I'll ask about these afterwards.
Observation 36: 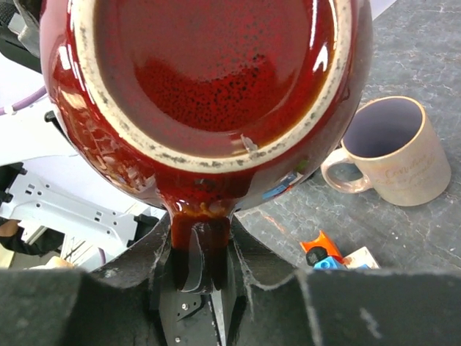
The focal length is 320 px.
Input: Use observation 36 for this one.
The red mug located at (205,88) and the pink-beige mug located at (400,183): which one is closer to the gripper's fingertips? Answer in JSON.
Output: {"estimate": "red mug"}
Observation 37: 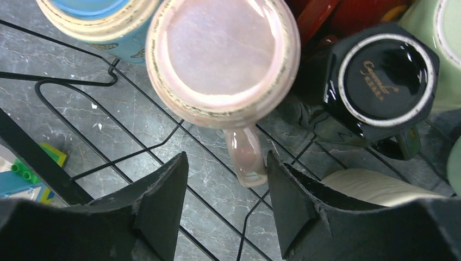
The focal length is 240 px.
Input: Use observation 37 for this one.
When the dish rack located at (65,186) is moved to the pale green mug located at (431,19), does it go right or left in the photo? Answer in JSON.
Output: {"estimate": "right"}
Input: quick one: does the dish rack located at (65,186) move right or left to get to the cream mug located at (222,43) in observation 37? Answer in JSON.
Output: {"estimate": "right"}
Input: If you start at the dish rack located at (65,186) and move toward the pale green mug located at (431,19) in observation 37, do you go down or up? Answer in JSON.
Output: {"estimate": "up"}
